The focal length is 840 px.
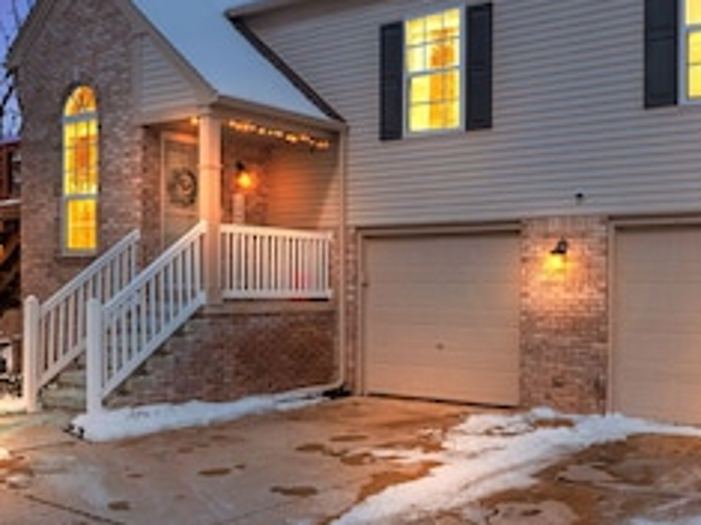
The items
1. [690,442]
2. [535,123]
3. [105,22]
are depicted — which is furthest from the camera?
[105,22]

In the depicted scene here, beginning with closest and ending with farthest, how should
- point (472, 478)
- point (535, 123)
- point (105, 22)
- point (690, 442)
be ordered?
point (472, 478), point (690, 442), point (535, 123), point (105, 22)

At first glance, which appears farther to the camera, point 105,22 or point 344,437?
point 105,22

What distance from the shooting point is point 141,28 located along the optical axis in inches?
446

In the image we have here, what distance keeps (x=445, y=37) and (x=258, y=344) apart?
4622 millimetres

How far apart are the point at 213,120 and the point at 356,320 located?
3.30 metres

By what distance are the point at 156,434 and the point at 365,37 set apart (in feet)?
19.8

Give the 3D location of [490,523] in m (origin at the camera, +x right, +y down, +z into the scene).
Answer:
(0.93, 1.70, 5.29)

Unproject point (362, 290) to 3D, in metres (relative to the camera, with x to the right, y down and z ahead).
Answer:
(0.22, 0.42, 11.68)

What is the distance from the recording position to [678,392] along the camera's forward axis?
8917 millimetres

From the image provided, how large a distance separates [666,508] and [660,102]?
4.99m

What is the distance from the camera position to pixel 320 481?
6514 millimetres

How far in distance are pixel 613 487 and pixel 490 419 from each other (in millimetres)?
3231

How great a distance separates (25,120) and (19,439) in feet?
20.1

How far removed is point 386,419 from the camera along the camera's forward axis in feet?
31.3

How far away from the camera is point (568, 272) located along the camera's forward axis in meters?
9.62

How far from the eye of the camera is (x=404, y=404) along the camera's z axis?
10.7 meters

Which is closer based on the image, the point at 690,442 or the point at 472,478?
the point at 472,478

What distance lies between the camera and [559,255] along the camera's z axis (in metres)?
9.63

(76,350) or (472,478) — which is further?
(76,350)

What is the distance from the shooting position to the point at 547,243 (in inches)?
388

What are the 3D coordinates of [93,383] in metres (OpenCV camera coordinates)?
(-2.69, 1.31, 9.22)

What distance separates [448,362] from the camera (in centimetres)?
1089
